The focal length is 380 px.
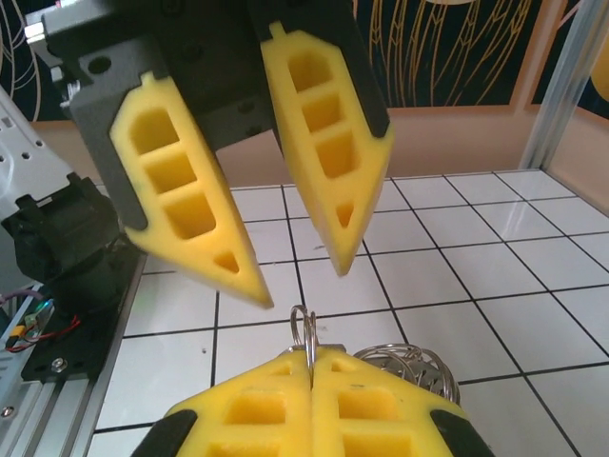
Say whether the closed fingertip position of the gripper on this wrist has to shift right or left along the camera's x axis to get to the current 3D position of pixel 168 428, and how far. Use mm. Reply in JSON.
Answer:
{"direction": "left", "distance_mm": 24}

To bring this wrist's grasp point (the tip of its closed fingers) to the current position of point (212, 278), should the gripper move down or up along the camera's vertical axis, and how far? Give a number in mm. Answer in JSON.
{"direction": "up", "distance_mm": 23}

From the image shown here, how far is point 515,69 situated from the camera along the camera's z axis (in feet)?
2.170

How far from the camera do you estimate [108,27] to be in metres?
0.098

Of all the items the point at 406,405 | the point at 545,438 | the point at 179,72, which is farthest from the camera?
the point at 545,438

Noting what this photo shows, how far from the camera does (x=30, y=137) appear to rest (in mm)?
329

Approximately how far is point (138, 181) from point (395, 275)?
0.421 m

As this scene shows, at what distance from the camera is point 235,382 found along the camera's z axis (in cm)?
7.4

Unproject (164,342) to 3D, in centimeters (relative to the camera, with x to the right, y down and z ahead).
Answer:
(-14.7, 11.5, 39.3)

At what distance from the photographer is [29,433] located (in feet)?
1.040

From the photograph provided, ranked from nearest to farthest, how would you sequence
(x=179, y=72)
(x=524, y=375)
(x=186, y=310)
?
(x=179, y=72), (x=524, y=375), (x=186, y=310)

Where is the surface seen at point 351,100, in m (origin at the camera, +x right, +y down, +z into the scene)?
(0.012, -0.034, 0.098)

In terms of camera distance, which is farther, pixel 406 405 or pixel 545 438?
pixel 545 438

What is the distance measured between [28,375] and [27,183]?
0.181 metres

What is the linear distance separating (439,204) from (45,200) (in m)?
0.534

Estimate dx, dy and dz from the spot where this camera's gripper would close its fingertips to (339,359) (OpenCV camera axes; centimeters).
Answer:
(0.6, -0.6, -1.0)

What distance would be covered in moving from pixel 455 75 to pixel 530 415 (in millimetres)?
547

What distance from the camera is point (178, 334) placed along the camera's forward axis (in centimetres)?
40.1

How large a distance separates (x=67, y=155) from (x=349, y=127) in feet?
2.308

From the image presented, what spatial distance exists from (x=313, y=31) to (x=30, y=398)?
40.5 centimetres

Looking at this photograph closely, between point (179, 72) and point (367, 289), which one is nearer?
point (179, 72)

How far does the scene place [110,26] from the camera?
9.8 centimetres

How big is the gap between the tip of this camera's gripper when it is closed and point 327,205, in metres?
0.042

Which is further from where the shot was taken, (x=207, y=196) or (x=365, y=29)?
(x=365, y=29)

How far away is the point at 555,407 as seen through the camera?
1.104ft

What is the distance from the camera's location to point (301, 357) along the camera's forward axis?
0.278ft

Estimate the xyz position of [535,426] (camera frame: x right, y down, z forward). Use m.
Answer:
(0.201, 0.168, 0.324)
